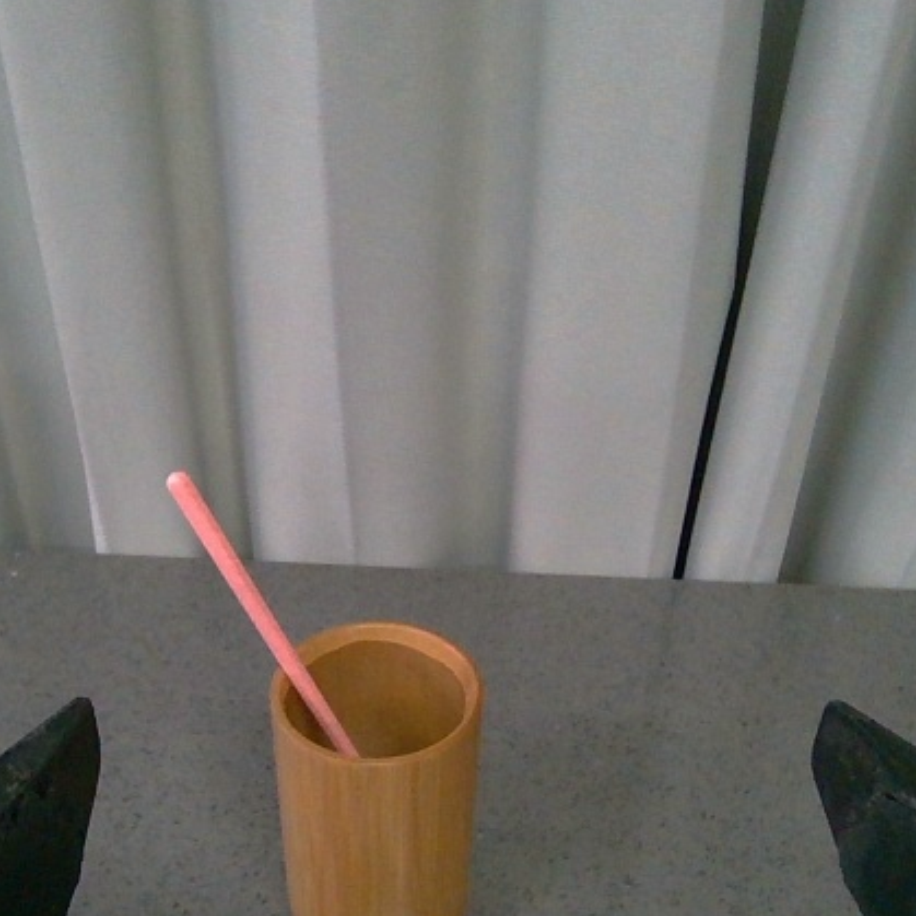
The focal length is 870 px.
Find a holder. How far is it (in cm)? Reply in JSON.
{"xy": [372, 805], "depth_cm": 30.4}
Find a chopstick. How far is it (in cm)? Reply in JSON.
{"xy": [254, 608], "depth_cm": 32.0}
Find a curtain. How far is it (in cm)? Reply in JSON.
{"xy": [390, 256], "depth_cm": 52.1}
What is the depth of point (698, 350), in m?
0.534
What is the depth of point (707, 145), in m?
0.467
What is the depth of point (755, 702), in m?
0.509
